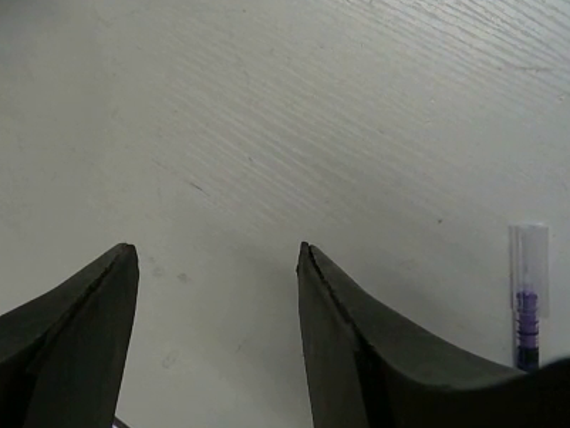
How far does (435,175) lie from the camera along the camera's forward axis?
0.266 metres

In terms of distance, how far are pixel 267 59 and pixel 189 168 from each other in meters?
0.071

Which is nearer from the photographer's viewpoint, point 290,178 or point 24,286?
point 290,178

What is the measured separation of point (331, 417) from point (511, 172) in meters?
0.192

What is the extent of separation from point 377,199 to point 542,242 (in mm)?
76

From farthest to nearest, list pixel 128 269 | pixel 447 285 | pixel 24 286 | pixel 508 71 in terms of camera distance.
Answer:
pixel 24 286 > pixel 447 285 > pixel 508 71 > pixel 128 269

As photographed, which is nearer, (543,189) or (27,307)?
(27,307)

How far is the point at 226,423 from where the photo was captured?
1.058ft

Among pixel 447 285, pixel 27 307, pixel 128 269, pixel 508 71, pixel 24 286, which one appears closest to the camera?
pixel 27 307

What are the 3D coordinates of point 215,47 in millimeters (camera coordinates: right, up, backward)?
(-35, 84, -277)

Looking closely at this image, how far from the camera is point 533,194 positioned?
10.17 inches

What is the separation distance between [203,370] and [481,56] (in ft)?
0.716

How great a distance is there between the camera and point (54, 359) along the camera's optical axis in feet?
0.268

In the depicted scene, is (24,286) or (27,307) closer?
(27,307)

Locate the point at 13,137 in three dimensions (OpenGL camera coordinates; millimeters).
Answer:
(-161, 45, -316)

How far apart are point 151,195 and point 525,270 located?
7.53 inches

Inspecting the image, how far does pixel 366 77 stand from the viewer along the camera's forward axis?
0.264 metres

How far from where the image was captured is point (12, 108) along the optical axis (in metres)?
0.312

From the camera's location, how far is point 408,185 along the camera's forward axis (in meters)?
0.270

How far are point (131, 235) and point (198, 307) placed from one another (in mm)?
56

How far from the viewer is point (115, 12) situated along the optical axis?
285mm

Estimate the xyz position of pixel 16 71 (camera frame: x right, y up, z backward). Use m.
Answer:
(-0.155, 0.082, -0.307)

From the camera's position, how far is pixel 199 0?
0.897 feet
